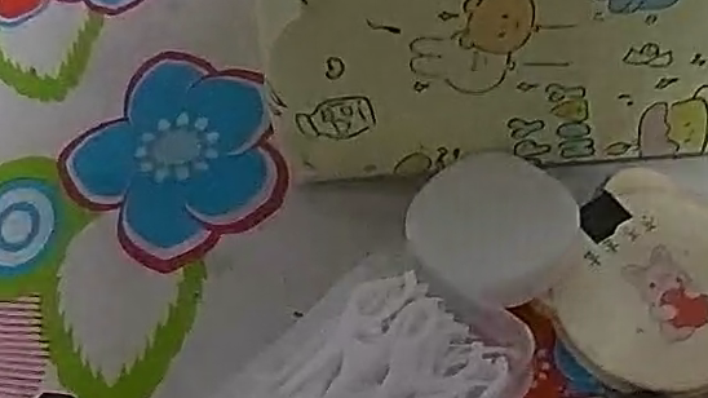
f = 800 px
Input: A person stands opposite the camera, facing it. Is 'reach left from the cream round compact' the right advice for getting the white round lid?
Output: no
Input: Were the wrist camera rolled upside down about its lens axis, would the cream round compact show up to the left or right of the white round lid?
Output: left
